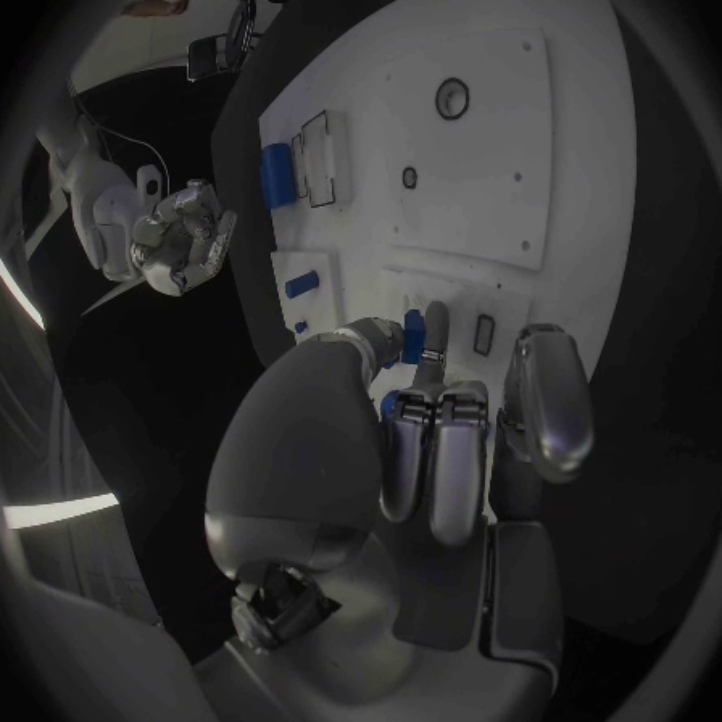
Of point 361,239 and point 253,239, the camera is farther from point 253,239.
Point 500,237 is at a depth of 10 cm.
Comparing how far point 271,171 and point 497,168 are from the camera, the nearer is point 497,168.
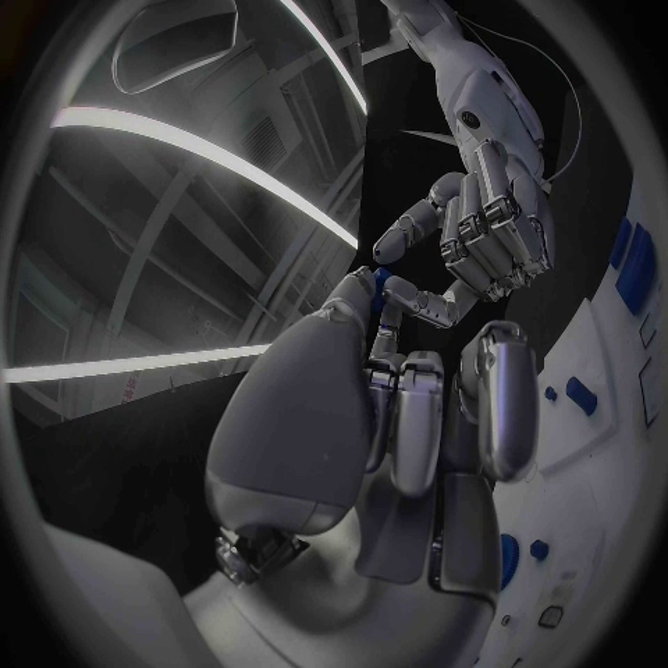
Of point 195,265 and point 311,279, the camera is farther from point 311,279.
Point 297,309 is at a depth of 345 cm.
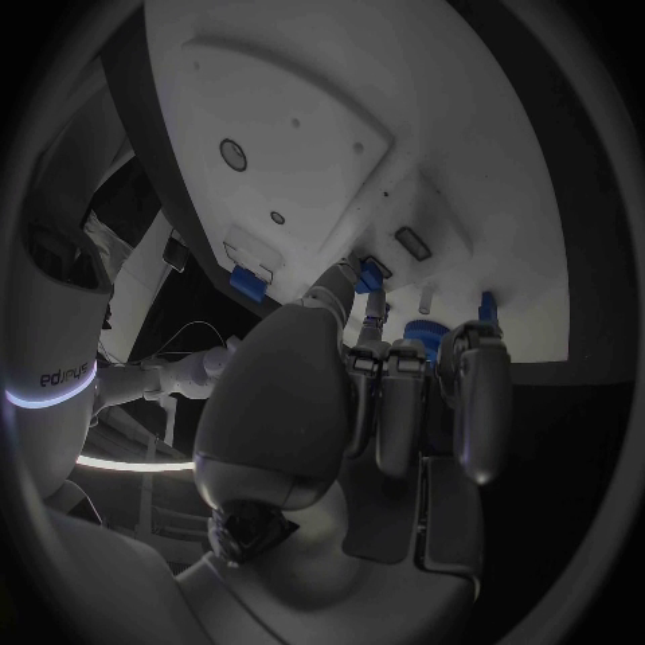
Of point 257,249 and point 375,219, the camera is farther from point 257,249.
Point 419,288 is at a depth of 14 cm.
